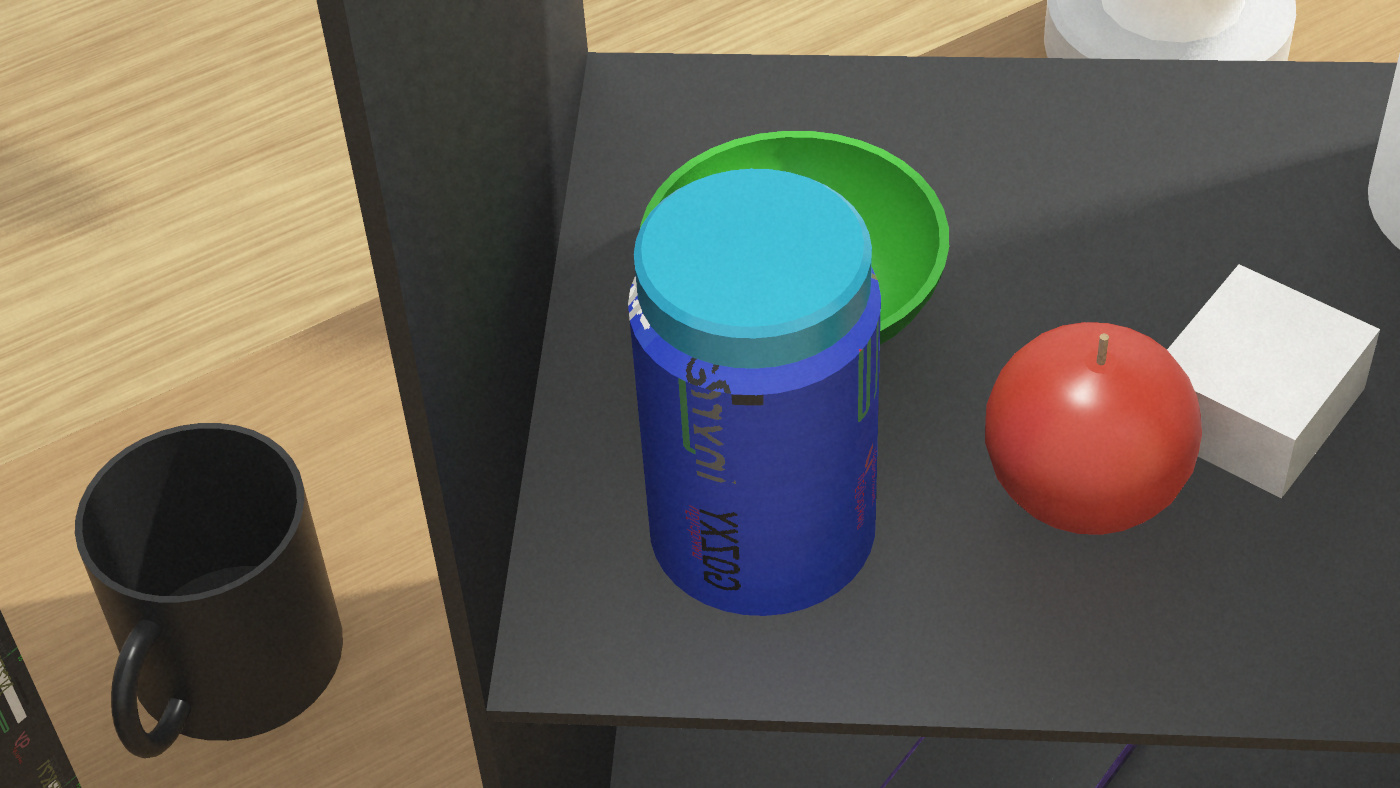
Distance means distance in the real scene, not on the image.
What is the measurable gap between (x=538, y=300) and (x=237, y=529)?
34.1 cm

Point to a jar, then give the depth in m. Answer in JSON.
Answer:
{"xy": [757, 389], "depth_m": 0.574}

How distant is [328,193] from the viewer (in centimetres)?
211.9

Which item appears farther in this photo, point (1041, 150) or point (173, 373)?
point (173, 373)

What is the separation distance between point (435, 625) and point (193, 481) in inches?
4.75

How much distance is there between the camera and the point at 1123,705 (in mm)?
627

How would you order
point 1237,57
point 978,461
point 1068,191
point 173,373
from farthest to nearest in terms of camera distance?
point 173,373 > point 1237,57 > point 1068,191 > point 978,461

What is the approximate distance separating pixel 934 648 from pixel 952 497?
0.054 meters

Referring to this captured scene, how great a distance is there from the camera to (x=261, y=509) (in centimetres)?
99.1

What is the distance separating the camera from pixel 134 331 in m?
2.015

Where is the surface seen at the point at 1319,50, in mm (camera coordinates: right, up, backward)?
(329, 182, -1227)

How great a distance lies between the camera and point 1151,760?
0.938 meters

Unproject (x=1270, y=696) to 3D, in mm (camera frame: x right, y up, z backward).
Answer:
(154, -82, -627)

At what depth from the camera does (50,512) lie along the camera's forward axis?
1055 millimetres

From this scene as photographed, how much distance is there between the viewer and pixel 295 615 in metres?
0.938

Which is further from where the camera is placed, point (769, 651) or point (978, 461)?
point (978, 461)

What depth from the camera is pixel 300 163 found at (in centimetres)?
214.8

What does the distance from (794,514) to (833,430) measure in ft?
0.099
